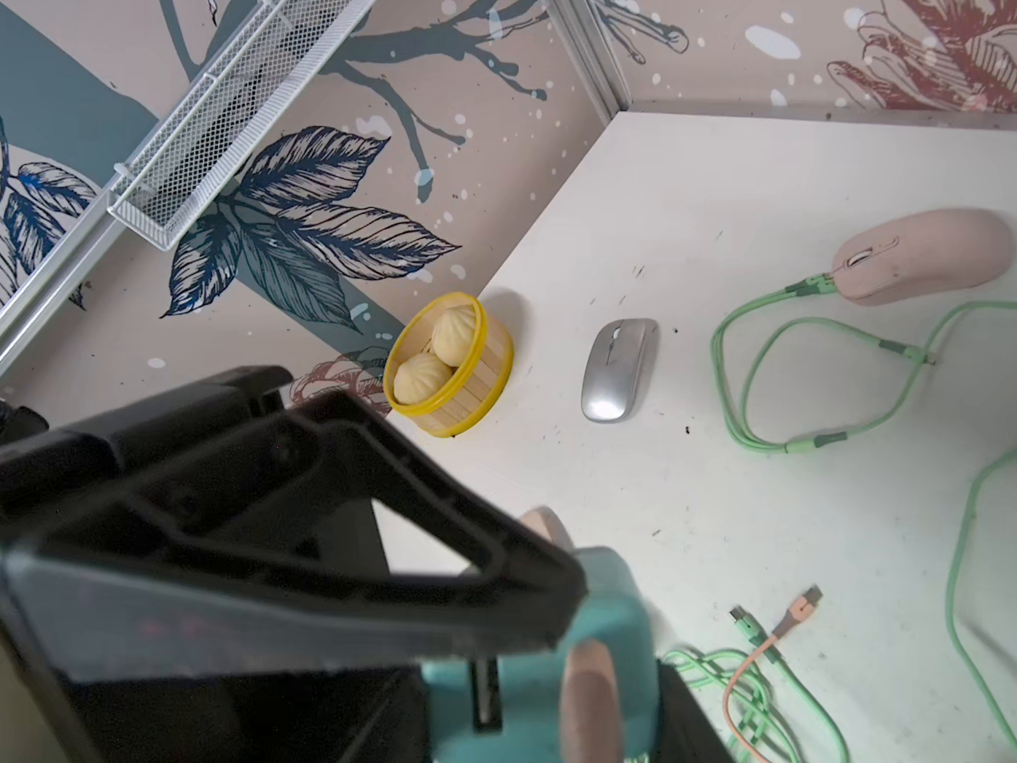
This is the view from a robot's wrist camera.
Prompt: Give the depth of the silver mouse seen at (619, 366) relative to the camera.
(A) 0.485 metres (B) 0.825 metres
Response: A

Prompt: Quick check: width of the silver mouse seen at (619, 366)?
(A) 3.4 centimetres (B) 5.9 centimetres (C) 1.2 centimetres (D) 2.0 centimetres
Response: B

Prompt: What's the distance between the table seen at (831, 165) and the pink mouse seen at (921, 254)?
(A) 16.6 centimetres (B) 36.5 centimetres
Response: A

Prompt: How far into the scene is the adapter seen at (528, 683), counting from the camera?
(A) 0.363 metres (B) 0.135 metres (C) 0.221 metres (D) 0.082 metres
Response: D

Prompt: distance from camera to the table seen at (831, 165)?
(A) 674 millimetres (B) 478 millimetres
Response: B

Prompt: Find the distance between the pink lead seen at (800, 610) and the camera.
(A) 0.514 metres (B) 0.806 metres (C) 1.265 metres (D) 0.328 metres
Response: D

